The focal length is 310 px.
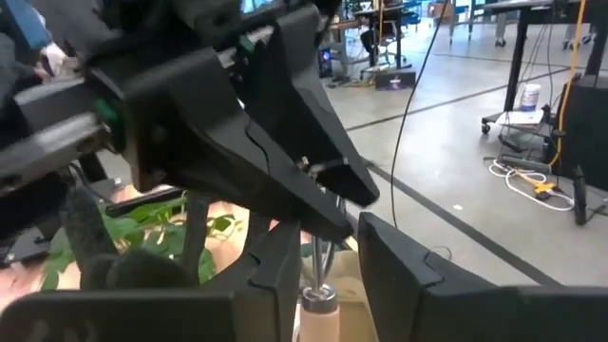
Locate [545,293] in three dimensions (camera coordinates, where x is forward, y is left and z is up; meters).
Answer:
(0.036, -0.029, -0.014)

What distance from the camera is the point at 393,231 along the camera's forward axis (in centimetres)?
8.8

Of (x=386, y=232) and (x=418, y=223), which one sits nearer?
(x=386, y=232)

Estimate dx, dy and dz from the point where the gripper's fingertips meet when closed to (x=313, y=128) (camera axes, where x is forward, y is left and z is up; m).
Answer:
(0.011, 0.006, 0.036)

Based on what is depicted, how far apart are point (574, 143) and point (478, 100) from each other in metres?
1.683

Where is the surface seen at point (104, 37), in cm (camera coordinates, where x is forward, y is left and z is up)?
(9.9, 6.4, 4.4)

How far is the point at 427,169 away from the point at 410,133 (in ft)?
2.234

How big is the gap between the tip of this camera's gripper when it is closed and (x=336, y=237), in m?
0.005

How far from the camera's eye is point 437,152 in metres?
2.391

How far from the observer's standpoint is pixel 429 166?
221.9cm

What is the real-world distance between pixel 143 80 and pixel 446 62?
5756 millimetres

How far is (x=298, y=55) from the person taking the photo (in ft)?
0.392

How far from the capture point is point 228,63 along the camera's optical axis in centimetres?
12.5

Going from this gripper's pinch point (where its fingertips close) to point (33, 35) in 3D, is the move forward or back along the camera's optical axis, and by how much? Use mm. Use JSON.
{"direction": "forward", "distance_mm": 679}

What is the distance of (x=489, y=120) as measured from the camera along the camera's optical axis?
2.499 metres

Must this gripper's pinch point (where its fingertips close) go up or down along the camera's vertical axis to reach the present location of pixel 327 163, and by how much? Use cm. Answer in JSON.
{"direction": "up", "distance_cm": 2.2}

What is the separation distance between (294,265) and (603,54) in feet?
9.028

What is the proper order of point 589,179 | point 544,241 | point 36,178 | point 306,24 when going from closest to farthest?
point 36,178, point 306,24, point 544,241, point 589,179

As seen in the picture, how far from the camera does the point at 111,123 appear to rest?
0.092 metres

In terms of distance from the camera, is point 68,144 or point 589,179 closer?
point 68,144

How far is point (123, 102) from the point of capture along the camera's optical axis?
8.1 cm

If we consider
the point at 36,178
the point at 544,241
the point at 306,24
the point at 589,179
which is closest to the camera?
the point at 36,178

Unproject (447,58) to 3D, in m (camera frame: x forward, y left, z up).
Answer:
(5.240, -2.514, 1.960)

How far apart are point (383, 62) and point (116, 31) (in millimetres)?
4798

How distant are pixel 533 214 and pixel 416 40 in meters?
4.436

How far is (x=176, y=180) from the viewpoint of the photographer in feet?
0.391

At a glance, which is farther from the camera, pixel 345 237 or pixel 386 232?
pixel 345 237
